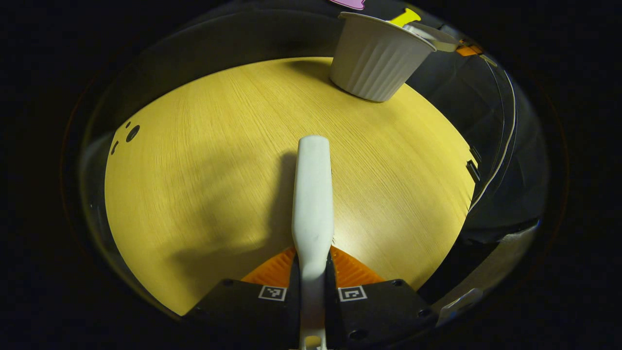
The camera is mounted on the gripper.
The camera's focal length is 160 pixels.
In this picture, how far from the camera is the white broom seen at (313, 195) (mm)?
117 millimetres

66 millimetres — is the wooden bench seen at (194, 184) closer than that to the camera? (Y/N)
N

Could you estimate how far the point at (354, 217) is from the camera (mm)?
164 millimetres

